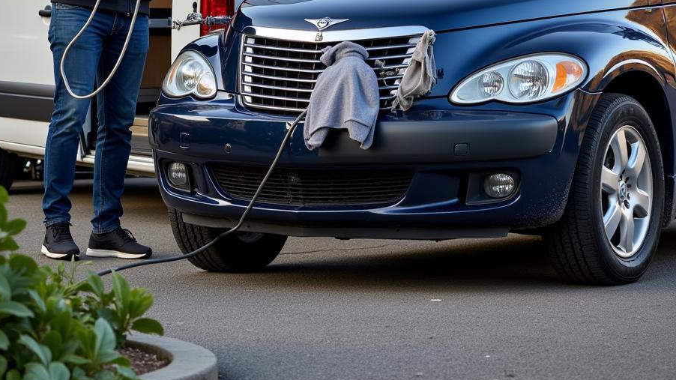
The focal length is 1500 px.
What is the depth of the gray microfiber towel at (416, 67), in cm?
578.5
